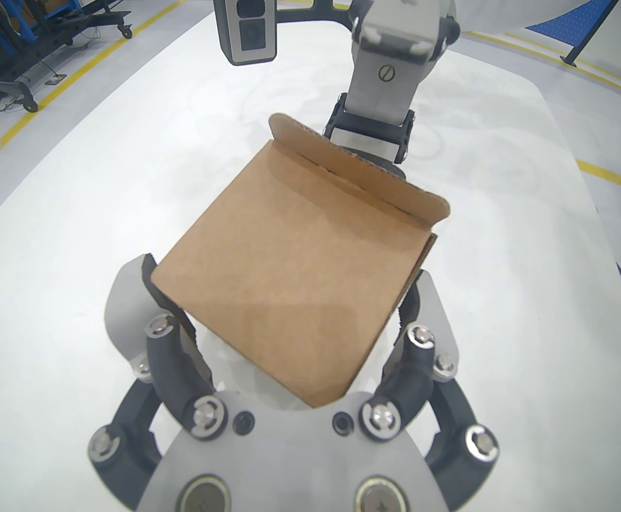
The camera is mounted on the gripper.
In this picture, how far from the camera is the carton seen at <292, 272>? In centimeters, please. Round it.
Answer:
around 9 centimeters
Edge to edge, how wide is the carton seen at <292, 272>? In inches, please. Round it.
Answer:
around 4 inches
